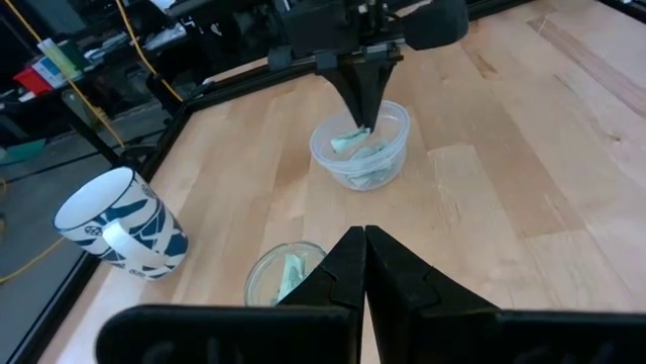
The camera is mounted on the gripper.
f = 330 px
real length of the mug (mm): 122
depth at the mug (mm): 291
